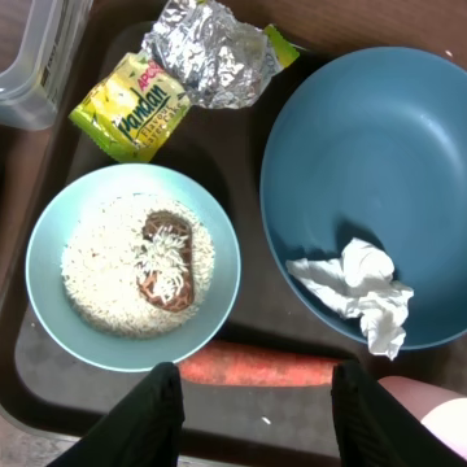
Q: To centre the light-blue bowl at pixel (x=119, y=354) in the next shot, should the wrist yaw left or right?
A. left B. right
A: A.
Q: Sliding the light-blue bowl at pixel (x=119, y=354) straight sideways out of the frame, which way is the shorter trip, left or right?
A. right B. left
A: B.
